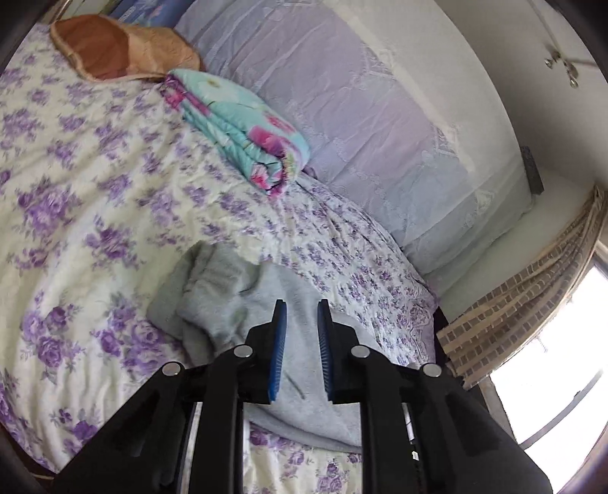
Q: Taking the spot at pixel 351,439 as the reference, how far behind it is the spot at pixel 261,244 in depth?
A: about 18.5 cm
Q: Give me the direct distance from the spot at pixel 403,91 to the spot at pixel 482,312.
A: about 102.9 cm
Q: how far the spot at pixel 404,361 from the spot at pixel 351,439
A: about 53.0 cm
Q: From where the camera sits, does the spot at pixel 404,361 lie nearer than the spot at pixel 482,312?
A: yep
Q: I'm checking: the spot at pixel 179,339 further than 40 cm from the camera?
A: nope
